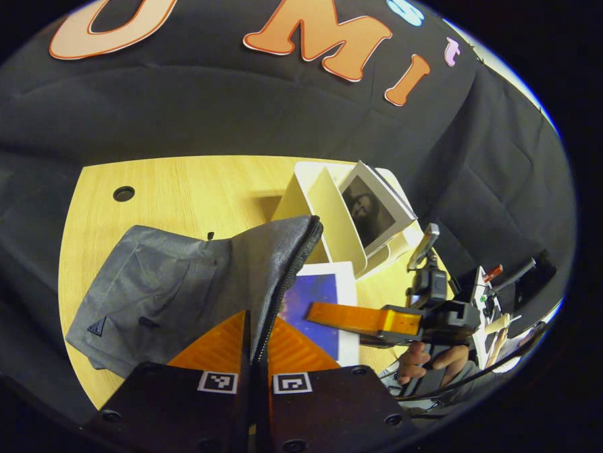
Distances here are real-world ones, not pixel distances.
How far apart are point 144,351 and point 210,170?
0.526m

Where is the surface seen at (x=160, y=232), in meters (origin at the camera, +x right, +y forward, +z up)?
(-0.257, 0.335, -0.014)

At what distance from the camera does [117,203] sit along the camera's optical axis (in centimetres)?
35.9

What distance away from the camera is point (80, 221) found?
0.928ft

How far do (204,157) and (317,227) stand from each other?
0.575 meters

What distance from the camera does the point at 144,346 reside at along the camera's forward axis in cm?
20.9

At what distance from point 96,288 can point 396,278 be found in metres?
0.734

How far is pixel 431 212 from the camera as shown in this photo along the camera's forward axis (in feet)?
3.842

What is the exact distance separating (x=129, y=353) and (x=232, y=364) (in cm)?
27.9

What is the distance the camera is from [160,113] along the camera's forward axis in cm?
36.1

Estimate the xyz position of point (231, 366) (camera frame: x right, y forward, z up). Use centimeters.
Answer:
(-2.6, 7.2, -6.9)

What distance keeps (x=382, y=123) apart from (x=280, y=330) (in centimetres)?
90.3

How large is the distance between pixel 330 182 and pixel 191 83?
395mm

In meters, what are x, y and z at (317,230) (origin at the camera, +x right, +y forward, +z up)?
(0.010, 0.136, -0.003)

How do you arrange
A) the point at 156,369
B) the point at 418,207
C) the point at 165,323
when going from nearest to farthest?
1. the point at 156,369
2. the point at 165,323
3. the point at 418,207

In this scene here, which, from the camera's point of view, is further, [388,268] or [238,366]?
[388,268]

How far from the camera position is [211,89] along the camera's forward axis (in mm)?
369

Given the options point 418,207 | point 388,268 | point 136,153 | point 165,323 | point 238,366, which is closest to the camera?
point 238,366

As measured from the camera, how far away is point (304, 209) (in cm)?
37.7

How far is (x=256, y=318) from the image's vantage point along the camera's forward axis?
111 millimetres

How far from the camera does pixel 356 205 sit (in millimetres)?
431

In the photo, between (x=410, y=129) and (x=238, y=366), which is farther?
(x=410, y=129)

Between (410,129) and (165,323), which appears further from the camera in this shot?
(410,129)
